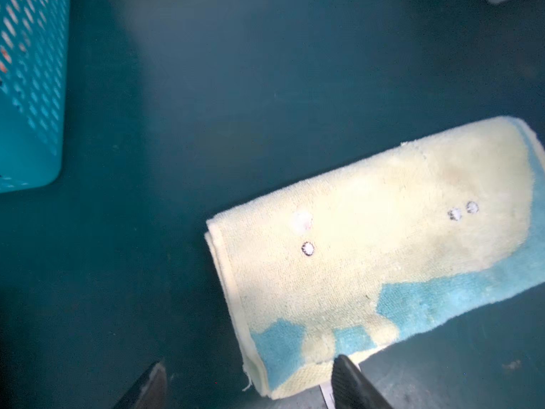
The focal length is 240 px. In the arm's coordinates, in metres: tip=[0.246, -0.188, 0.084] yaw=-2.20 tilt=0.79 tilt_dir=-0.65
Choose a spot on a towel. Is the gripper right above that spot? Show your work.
Towel: pixel (390, 237)
Spot straight below the gripper: (243, 349)
Gap right in the picture ~ 0.106 m
Gap up in the picture ~ 0.066 m
Picture right, in the arm's axes = (cos(yaw), sin(yaw)) = (cos(-2.20), sin(-2.20)) = (-0.589, -0.808)
Picture up, in the arm's axes = (-sin(yaw), cos(yaw)) = (0.808, -0.589)
Move = gap right * picture right + gap up * picture up = 0.106 * (-0.589, -0.808) + 0.066 * (0.808, -0.589) = (-0.009, -0.125) m
Target = tip + move = (0.246, -0.188) + (-0.009, -0.125) = (0.237, -0.313) m
Length of the move = sqrt((-0.009)**2 + (-0.125)**2) = 0.125 m
Lined up (within 0.02 m)? 0.125 >= 0.02, so no
